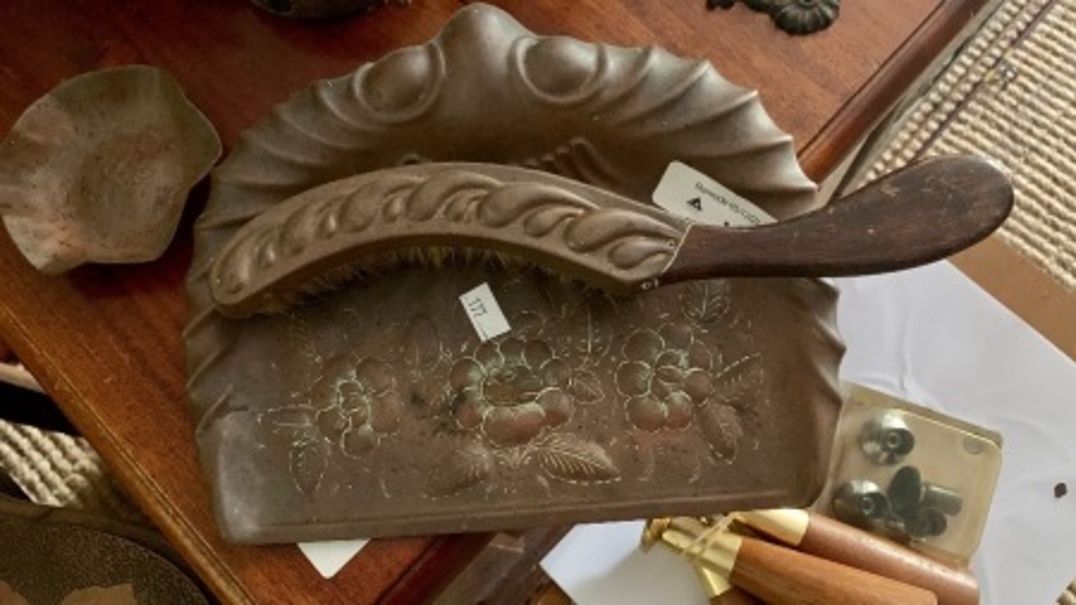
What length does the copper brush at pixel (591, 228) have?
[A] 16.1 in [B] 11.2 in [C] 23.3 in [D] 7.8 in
B
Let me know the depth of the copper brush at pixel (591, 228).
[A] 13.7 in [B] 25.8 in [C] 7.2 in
B
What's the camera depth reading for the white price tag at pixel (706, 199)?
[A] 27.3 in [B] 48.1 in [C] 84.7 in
A
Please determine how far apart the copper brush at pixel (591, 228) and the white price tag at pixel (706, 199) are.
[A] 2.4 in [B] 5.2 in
A
